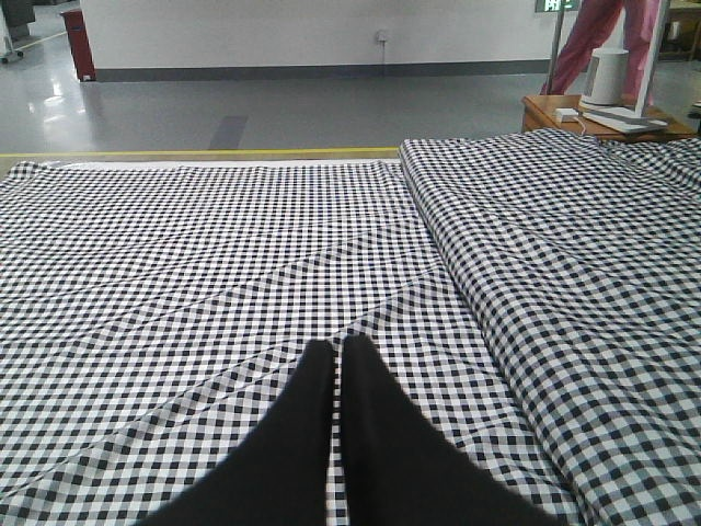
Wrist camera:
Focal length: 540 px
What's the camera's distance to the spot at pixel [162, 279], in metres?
0.982 metres
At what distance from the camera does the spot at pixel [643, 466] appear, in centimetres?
51.7 centimetres
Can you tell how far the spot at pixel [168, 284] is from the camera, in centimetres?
97.0 centimetres
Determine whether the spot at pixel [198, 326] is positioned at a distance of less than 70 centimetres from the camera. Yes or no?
No
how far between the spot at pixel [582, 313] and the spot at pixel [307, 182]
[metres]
0.807 metres
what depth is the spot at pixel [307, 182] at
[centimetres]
138.7 centimetres
